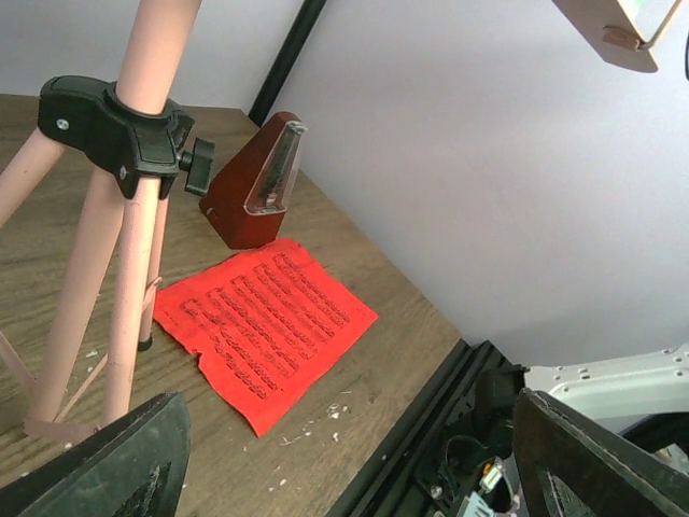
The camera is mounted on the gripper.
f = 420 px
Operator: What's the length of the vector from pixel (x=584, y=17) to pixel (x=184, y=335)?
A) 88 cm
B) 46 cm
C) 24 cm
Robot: B
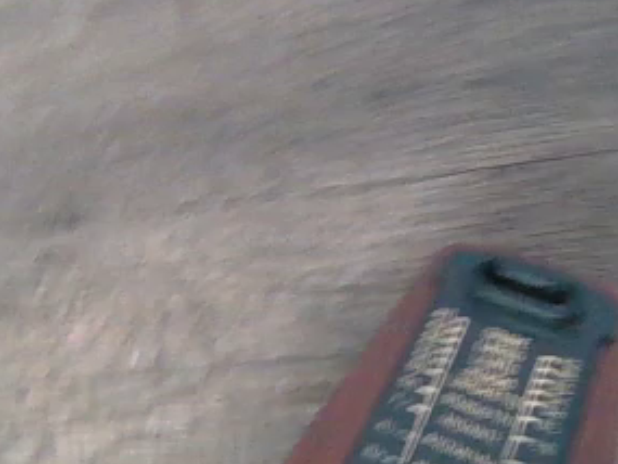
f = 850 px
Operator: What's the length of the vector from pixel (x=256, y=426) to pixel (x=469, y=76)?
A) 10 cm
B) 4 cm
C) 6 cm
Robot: A
